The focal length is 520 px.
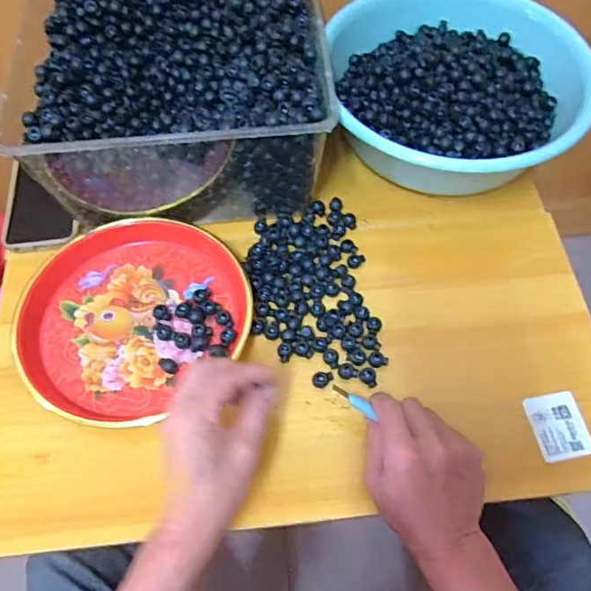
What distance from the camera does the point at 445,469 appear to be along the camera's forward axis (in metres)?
0.385

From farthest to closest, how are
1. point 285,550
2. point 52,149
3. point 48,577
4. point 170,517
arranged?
1. point 285,550
2. point 48,577
3. point 52,149
4. point 170,517

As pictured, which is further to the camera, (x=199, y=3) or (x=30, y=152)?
(x=199, y=3)

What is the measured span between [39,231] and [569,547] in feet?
2.573

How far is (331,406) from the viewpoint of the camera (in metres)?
0.471

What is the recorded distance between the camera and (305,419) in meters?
0.468

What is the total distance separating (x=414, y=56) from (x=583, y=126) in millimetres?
183

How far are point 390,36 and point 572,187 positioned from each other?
21.08 inches

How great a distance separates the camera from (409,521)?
1.260 feet

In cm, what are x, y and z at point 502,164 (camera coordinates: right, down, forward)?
(20.9, -13.0, 52.1)

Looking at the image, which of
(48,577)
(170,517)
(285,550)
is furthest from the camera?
(285,550)

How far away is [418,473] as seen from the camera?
1.244 feet

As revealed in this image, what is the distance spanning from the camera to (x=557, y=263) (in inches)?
20.75

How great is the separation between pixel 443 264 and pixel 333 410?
0.647 feet

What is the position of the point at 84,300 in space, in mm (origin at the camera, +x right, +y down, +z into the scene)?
(-210, 6, 524)

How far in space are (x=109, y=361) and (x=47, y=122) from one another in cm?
22.6

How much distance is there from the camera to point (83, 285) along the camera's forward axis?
0.533 metres

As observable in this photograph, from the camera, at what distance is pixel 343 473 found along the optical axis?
17.39 inches

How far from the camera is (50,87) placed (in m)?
0.507

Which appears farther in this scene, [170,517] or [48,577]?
[48,577]

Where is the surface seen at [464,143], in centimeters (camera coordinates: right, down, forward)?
(17.7, -15.8, 54.3)

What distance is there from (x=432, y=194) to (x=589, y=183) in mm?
535

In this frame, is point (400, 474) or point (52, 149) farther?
point (52, 149)
